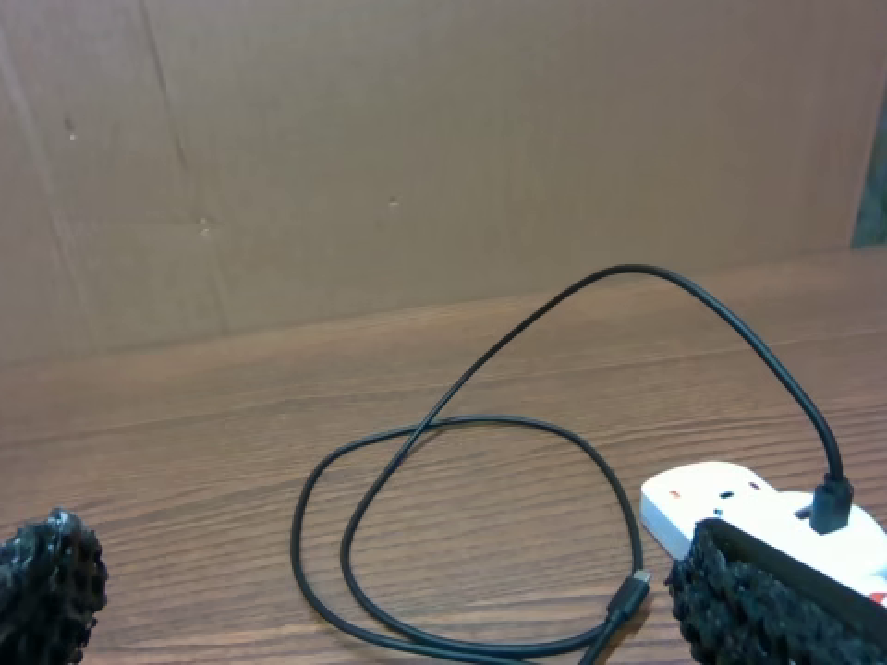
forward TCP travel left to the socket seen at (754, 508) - 13 cm.
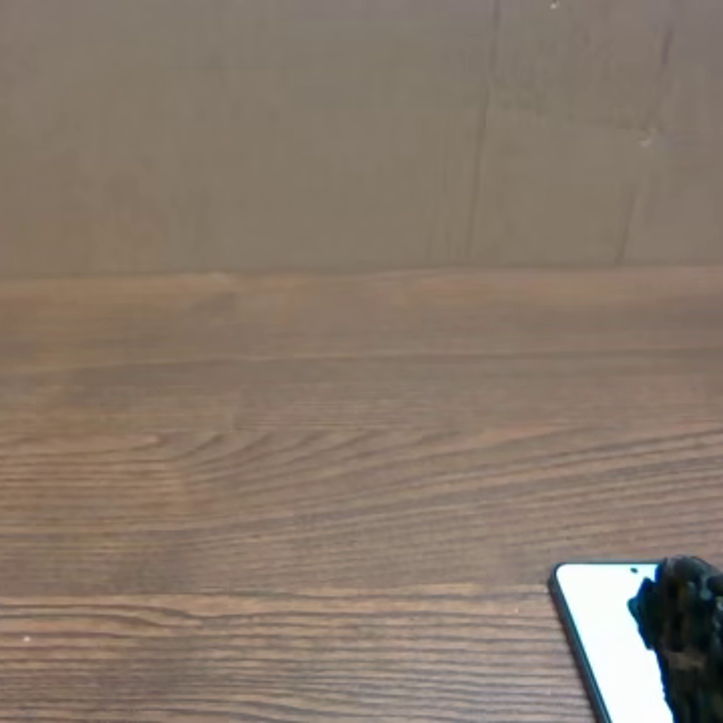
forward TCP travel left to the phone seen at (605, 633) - 13 cm.
